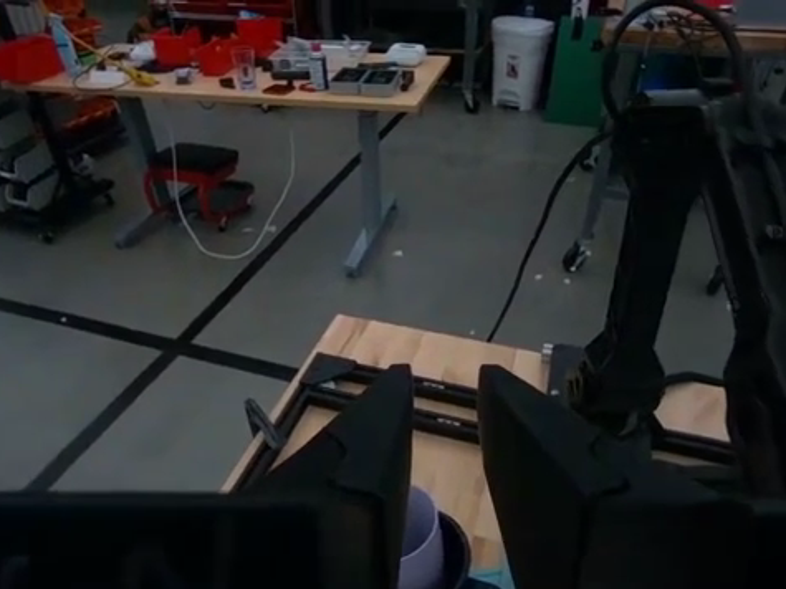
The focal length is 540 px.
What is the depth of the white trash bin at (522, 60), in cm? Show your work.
Physical span ~ 41.9 cm
Edge pixels: (493, 61), (542, 65)
Span in the image = sqrt((542 - 493)**2 + (65 - 61)**2) = 49 px
Depth = focal length * physical span / span in the image = 540 * 41.9 / 49 = 461.8 cm
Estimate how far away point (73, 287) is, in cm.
255.4
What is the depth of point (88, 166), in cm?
315.8
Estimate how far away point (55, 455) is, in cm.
175.9
